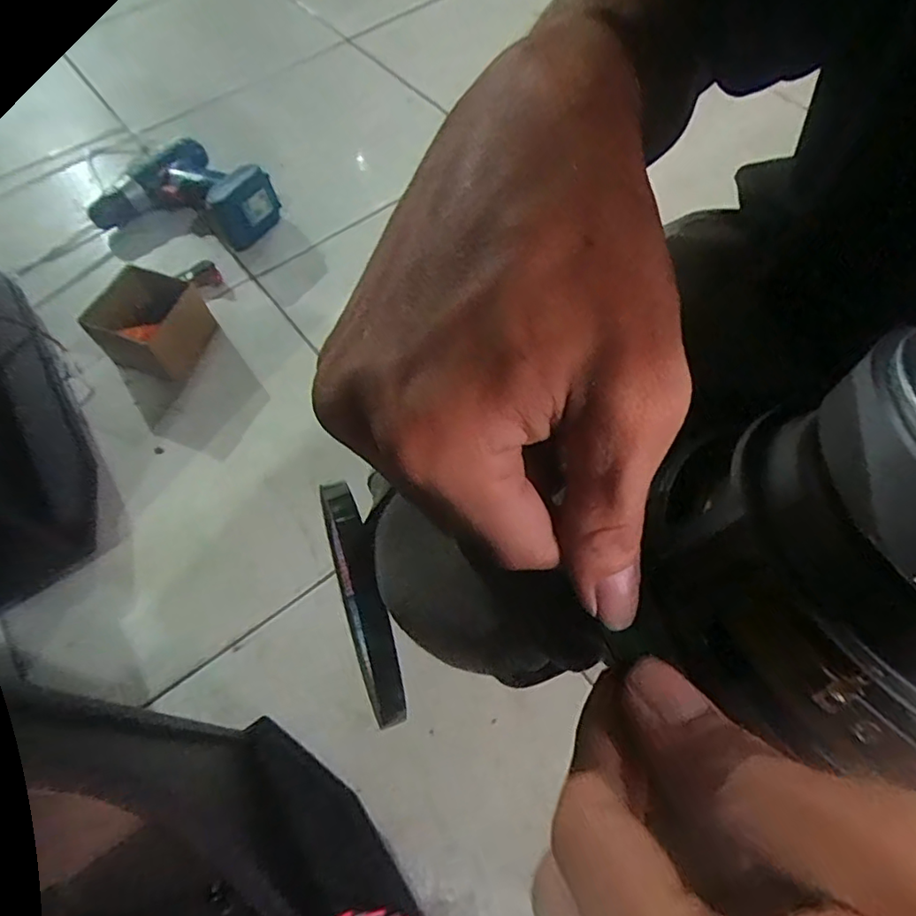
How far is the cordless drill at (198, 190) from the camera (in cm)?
79.3
